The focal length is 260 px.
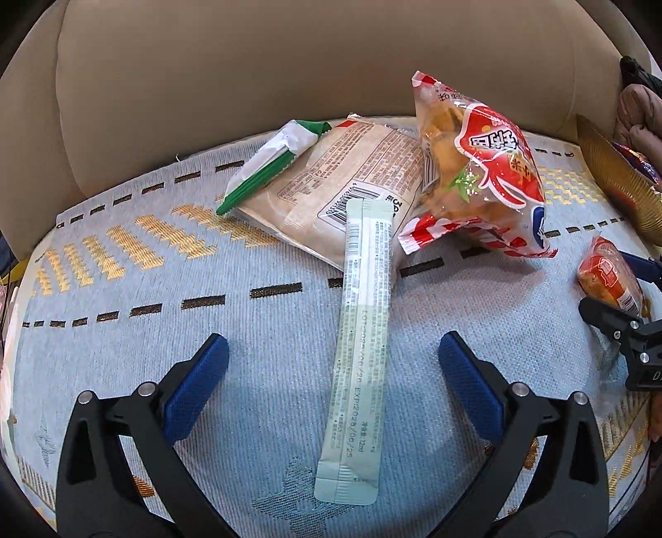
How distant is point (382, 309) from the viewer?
10.2 centimetres

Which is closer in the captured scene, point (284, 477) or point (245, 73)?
point (284, 477)

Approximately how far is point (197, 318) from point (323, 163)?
113 mm

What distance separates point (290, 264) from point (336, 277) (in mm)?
25

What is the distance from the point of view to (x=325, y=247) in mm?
126

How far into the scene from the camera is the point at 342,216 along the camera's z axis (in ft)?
0.415

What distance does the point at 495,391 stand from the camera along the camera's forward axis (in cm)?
5.9

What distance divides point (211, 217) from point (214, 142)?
0.107m

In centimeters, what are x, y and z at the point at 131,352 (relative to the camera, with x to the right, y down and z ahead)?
(-10.8, 4.4, 10.3)

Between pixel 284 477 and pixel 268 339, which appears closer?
pixel 284 477

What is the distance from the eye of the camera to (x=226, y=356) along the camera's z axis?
102mm

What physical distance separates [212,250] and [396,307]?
10.8 cm

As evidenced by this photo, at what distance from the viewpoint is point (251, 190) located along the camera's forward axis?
13.6 cm

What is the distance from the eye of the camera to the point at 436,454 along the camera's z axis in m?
0.079

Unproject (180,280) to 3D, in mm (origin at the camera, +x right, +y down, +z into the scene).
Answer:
(-86, 5, 129)

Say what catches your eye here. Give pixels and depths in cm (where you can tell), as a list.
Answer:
- green-and-white sachet [273,162]: 13.3 cm
- long pale-green stick sachet [361,343]
- puffy red-and-white snack bag [483,166]: 9.6 cm
- beige flat packet [351,182]

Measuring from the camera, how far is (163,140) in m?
0.191

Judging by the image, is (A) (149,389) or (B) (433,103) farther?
(B) (433,103)
